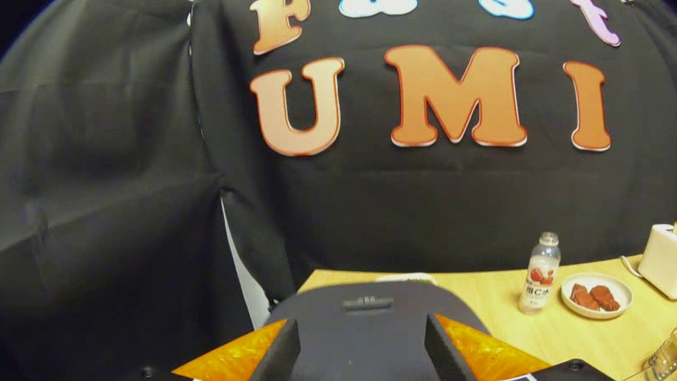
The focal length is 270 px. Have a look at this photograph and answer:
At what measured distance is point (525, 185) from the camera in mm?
565

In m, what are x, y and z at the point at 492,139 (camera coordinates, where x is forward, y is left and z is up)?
(0.571, -0.372, 0.149)

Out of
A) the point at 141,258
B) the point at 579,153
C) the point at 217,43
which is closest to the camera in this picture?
the point at 579,153

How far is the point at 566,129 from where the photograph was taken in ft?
1.604

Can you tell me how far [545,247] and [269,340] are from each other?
52.6cm

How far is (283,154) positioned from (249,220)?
1.092 ft

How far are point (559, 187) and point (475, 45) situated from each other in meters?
0.471

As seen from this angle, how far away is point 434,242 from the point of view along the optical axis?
2.255ft

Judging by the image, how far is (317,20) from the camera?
66.3cm

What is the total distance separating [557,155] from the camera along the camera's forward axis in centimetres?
51.7

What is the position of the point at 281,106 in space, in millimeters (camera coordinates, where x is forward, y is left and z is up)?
(777, 176, 292)

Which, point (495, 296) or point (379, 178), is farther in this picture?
point (379, 178)

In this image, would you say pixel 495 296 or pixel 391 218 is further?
pixel 391 218

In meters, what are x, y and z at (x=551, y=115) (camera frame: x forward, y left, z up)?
(0.496, -0.531, 0.233)

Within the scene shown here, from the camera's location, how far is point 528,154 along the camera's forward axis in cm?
54.5

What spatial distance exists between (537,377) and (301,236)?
0.854 metres

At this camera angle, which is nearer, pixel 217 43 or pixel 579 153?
pixel 579 153

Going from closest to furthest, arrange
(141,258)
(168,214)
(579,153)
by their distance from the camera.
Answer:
(579,153) → (141,258) → (168,214)

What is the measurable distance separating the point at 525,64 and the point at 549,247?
50.9cm

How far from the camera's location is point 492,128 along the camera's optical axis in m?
0.564

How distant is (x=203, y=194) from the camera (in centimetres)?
84.2

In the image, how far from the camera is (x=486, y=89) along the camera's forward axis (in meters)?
0.542

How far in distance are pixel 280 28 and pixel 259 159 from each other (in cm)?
51.7
